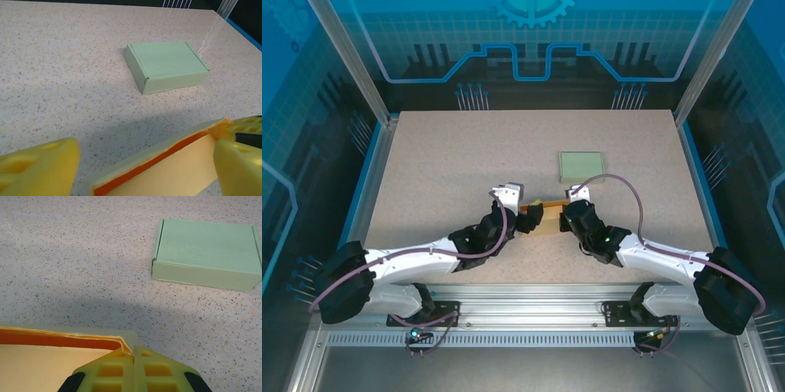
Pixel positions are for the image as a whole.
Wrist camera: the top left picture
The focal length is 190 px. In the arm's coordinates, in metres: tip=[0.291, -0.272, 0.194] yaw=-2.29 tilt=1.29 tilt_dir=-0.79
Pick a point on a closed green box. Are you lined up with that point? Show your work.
Closed green box: pixel (165, 65)
Where the gripper would land if it went straight down: (119, 193)
Offset right in the image ≈ 0.074 m
Offset up in the image ≈ 0.248 m
Image right, in the arm's axes = (cos(yaw), sin(yaw)) = (cos(-2.29), sin(-2.29)) = (-0.659, -0.752)
Image up, in the arm's axes = (-sin(yaw), cos(yaw)) = (0.752, -0.659)
Move = offset right · image right + offset up · image up = 0.074 · (-0.659, -0.752) + 0.248 · (0.752, -0.659) = (0.138, -0.219) m
New position = tip + move = (0.291, -0.272) + (0.138, -0.219) = (0.429, -0.491) m
Distance to move = √(0.138² + (-0.219)²) = 0.259 m
Lined up (within 0.02 m)? 0.259 ≥ 0.02, so no
